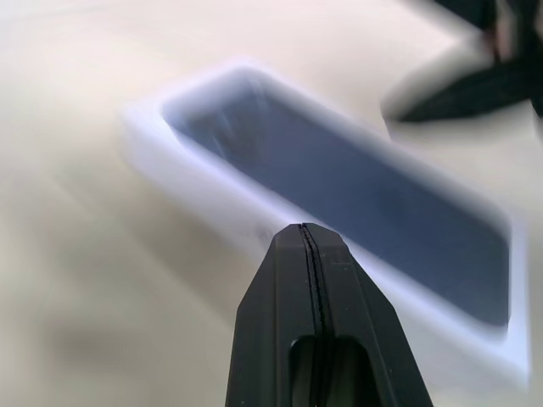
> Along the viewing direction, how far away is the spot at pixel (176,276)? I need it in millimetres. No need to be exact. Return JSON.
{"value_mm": 135}
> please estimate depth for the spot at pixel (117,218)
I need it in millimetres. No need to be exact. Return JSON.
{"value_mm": 146}
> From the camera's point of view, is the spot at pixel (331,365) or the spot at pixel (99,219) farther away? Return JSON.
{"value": "spot at pixel (99,219)"}
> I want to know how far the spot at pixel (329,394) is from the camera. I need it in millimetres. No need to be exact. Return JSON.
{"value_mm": 64}
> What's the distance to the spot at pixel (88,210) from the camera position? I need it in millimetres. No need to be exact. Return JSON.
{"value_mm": 147}
